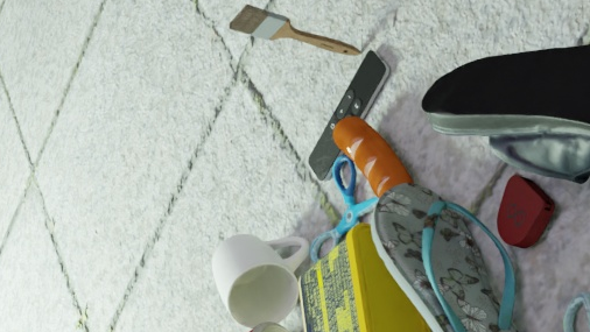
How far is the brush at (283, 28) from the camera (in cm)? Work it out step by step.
Opposite edges: (237, 14), (358, 54)
Real span across the view ≈ 13.2 cm
Span in the image = √((358 - 237)² + (54 - 14)²) = 127 px
Focal length ≈ 1070 px
Distance = focal length · real span / span in the image = 1070 · 13.2 / 127 = 111.2 cm
